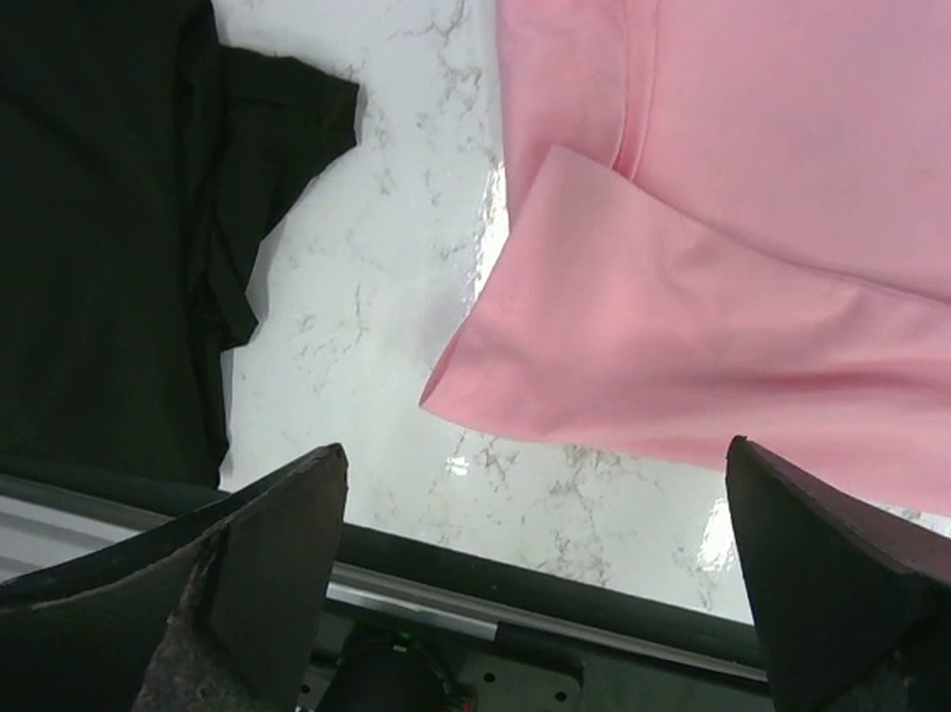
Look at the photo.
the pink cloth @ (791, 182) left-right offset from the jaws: right by 10.9 cm
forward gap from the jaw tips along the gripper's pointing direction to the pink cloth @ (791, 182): 16.1 cm
